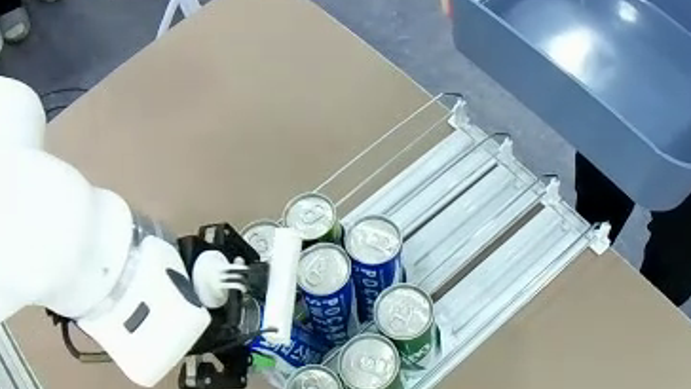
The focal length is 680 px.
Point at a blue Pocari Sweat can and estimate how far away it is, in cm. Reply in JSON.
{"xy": [371, 241], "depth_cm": 59.8}
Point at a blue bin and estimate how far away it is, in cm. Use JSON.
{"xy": [612, 29], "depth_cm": 59.6}
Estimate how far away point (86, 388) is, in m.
0.72
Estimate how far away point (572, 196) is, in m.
1.75
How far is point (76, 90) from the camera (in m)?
2.00
